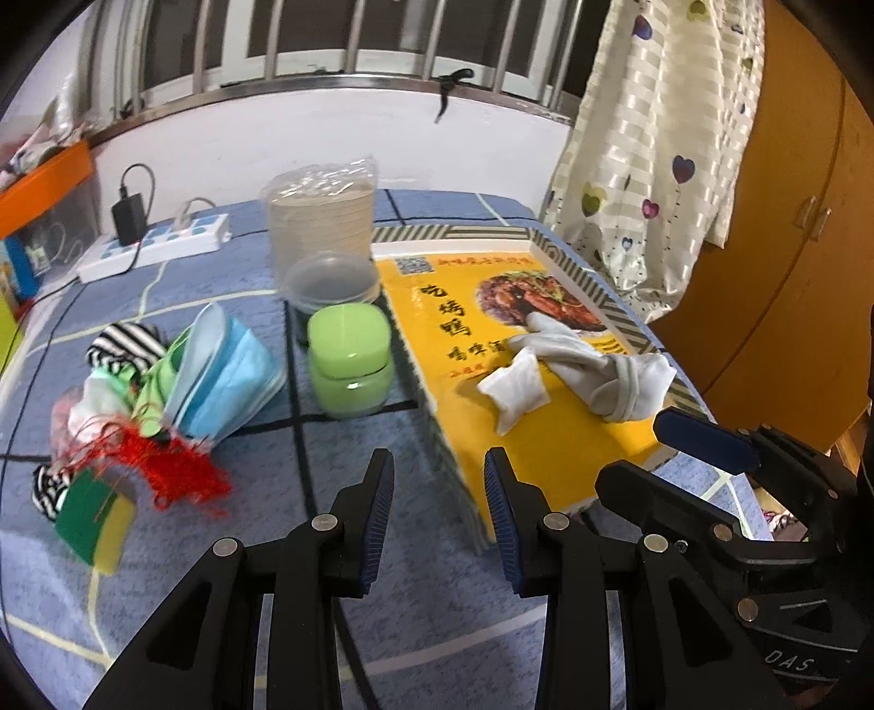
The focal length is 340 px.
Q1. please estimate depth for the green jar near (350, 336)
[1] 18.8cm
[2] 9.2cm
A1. 1

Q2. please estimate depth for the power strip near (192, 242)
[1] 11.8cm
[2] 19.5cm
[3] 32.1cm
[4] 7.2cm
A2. 3

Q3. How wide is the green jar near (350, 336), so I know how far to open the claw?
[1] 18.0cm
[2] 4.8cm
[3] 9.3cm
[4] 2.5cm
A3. 2

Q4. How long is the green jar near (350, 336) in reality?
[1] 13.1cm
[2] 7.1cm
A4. 2

